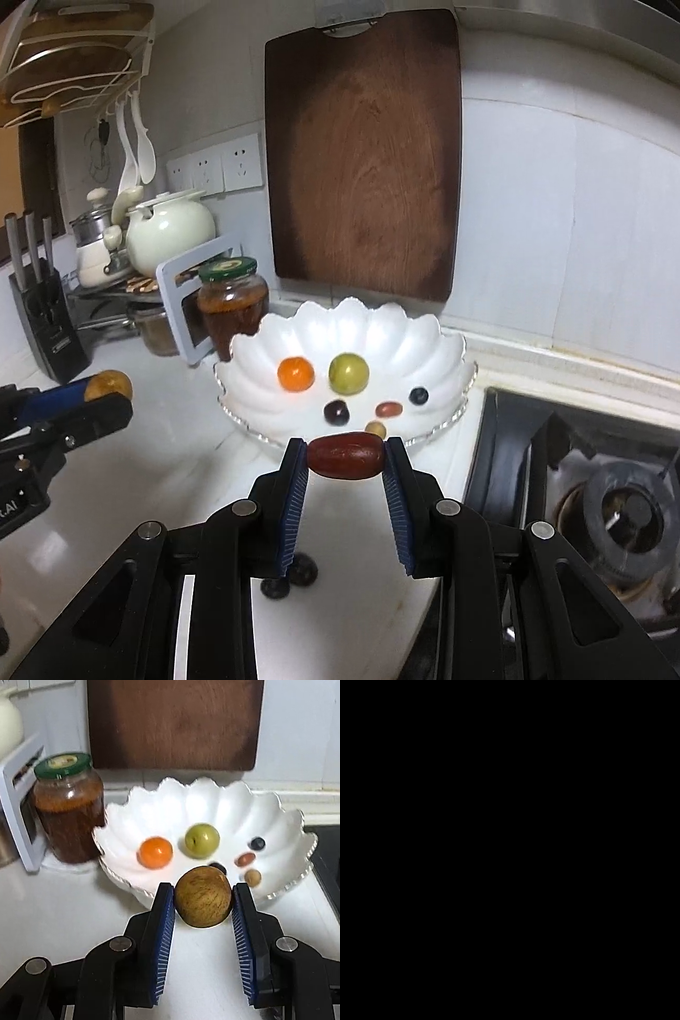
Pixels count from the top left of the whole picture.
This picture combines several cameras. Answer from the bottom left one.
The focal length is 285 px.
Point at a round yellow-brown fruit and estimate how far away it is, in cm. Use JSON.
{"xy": [204, 896], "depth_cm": 10.8}
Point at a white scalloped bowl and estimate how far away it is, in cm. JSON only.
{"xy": [280, 819], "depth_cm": 42.3}
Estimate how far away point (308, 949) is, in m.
0.074
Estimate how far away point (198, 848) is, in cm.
38.1
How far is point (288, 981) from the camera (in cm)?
6.6
